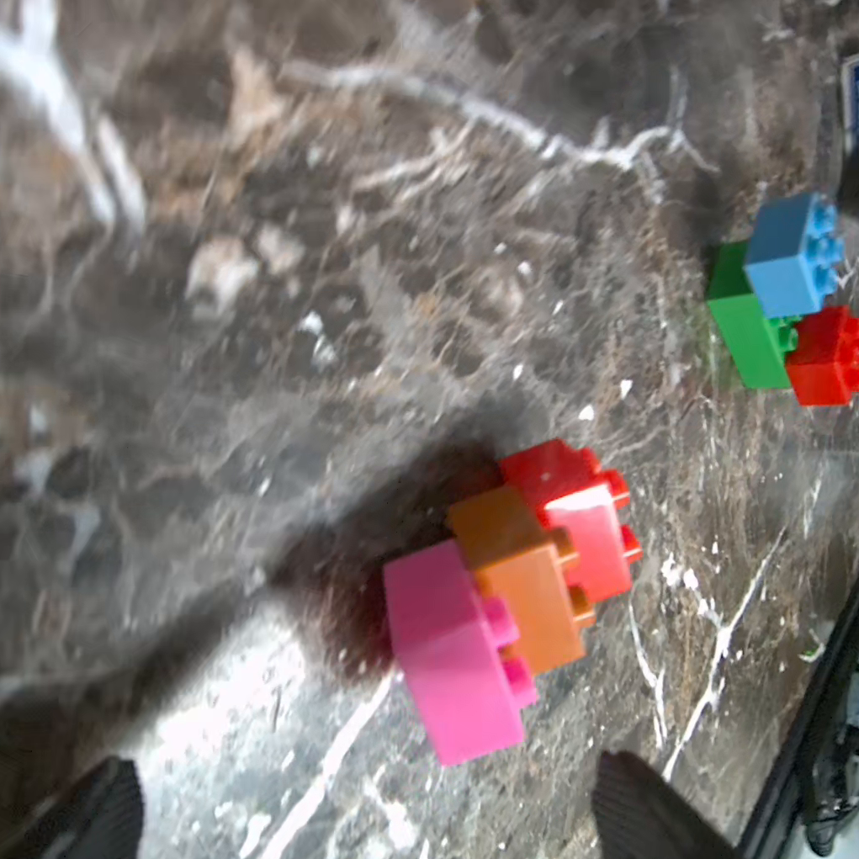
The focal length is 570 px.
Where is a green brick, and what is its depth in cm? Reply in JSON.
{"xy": [758, 337], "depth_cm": 25.9}
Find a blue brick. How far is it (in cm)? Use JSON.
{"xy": [792, 257], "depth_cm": 22.0}
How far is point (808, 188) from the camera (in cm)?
34.2
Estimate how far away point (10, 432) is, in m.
0.092
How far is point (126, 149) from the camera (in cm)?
10.2
